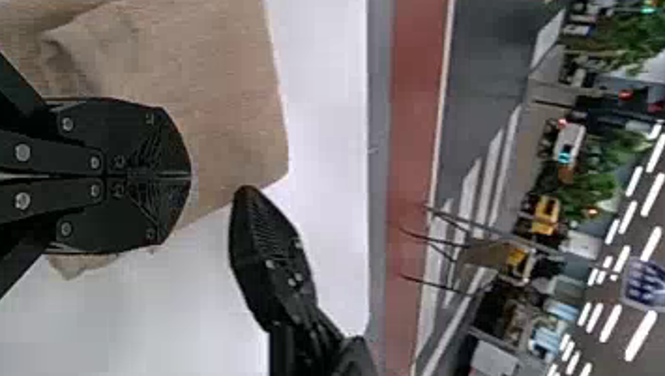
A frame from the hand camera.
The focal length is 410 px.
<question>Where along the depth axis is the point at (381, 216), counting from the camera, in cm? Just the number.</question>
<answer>295.1</answer>
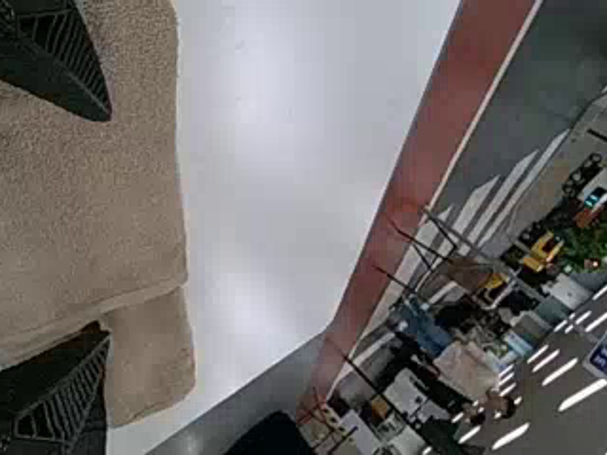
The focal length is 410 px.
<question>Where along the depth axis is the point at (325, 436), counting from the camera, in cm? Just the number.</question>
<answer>577.9</answer>
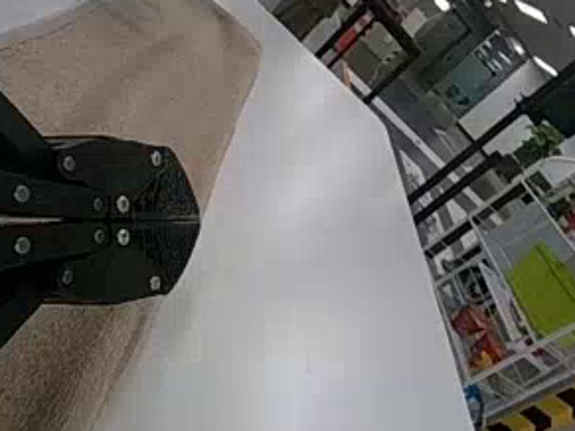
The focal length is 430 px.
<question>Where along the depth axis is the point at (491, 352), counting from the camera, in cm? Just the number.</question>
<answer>151.7</answer>
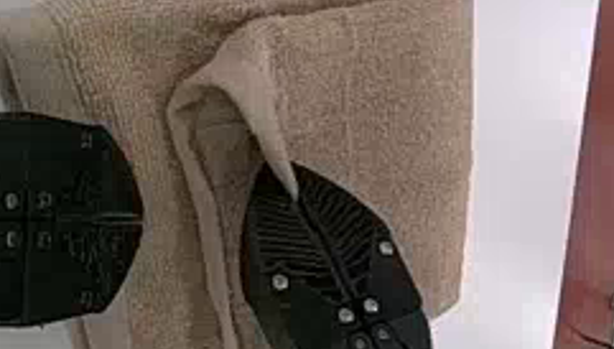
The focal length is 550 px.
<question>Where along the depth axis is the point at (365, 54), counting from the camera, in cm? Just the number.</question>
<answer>23.6</answer>
